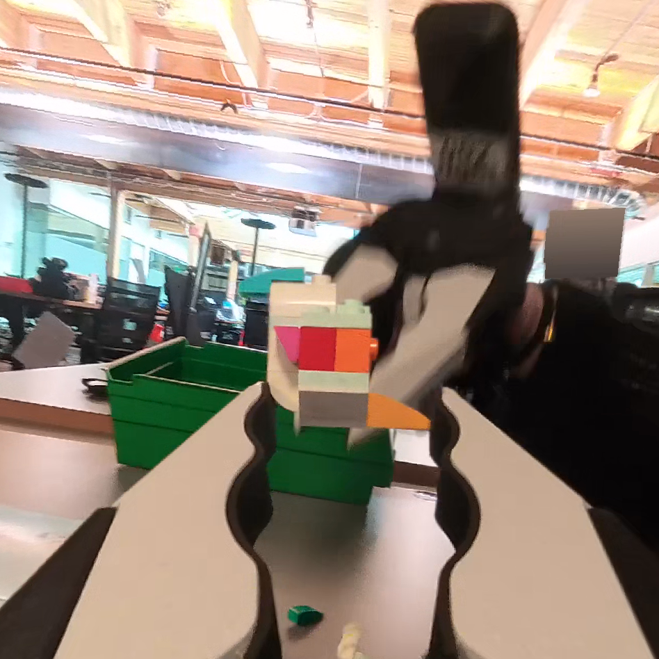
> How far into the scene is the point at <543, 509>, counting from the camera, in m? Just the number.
0.087
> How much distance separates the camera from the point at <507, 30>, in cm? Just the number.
23.8
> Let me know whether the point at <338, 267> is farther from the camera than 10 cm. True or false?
True
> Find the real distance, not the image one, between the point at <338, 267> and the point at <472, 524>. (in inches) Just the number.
7.8
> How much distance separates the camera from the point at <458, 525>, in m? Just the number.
0.099
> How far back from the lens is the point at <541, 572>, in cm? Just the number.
7.4
